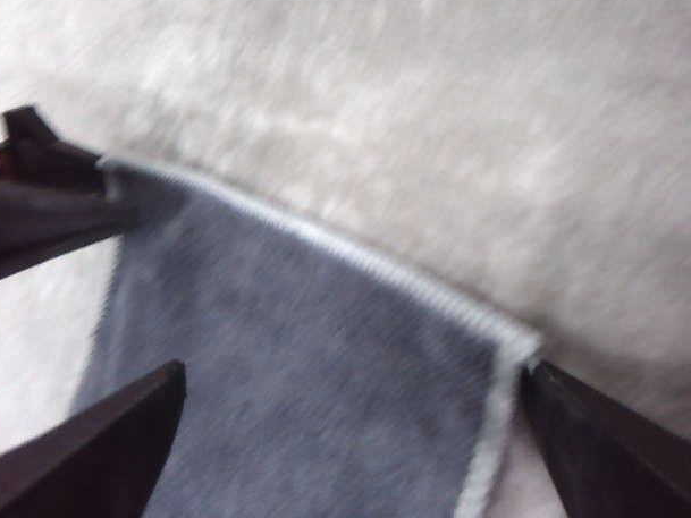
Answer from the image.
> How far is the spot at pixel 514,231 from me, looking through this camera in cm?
The spot at pixel 514,231 sits about 13.4 cm away.
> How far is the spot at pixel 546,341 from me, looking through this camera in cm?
The spot at pixel 546,341 sits about 12.4 cm away.
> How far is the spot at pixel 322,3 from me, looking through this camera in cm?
The spot at pixel 322,3 sits about 20.6 cm away.
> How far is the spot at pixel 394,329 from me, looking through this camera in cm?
The spot at pixel 394,329 sits about 15.3 cm away.
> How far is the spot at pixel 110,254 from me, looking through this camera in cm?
The spot at pixel 110,254 sits about 29.2 cm away.
